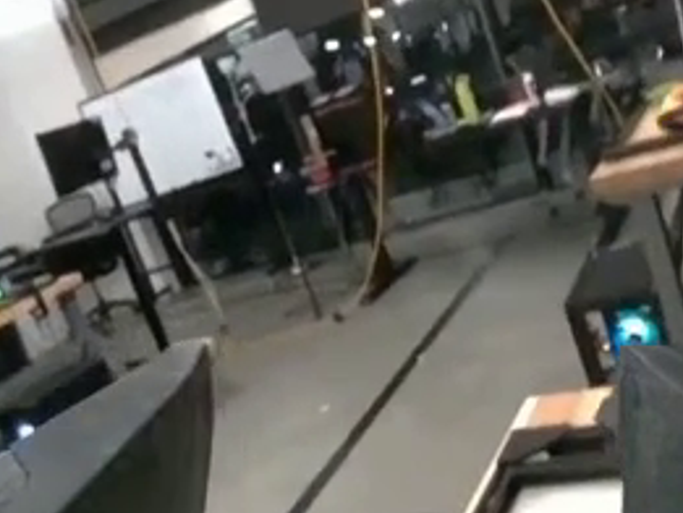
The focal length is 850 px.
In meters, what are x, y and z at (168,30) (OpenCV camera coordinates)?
(-1.069, -1.404, 5.215)

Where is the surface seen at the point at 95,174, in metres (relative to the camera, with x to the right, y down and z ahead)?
(-1.161, -0.390, 3.987)

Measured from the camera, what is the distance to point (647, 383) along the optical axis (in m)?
0.096

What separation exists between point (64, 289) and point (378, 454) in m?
1.548

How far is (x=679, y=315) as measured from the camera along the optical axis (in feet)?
6.584

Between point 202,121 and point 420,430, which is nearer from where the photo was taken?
point 420,430

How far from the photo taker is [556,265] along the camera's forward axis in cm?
401.2

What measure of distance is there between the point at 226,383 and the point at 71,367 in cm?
87.6

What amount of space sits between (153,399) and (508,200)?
193.98 inches

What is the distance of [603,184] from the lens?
6.315 ft

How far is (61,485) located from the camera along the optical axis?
0.068m

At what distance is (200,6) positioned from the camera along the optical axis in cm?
512.3

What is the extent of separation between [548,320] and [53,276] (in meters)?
2.121

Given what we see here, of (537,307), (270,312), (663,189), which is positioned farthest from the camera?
(270,312)

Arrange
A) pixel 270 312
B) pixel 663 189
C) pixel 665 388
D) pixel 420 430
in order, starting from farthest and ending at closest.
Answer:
pixel 270 312 > pixel 420 430 > pixel 663 189 > pixel 665 388

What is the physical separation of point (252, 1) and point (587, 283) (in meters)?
3.374

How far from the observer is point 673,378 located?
0.093 m

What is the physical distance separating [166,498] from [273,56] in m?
4.456

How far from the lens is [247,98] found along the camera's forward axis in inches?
176.59

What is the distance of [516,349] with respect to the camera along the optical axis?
3.214 meters

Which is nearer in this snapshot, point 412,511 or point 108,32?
point 412,511

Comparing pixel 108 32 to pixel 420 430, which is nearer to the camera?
pixel 420 430

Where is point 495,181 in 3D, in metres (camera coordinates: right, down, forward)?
(0.888, -0.430, 4.875)
